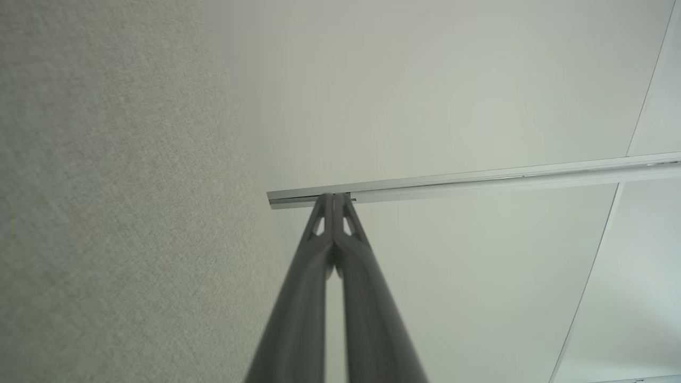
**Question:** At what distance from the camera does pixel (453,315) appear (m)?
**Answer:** ~0.915 m

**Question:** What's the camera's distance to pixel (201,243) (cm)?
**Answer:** ~23.6 cm

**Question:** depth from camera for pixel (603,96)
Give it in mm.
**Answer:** ~569 mm

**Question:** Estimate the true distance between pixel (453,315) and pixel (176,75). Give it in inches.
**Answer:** ~41.0 in

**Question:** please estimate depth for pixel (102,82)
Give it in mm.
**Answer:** ~159 mm

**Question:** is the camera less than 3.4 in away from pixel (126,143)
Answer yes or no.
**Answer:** no

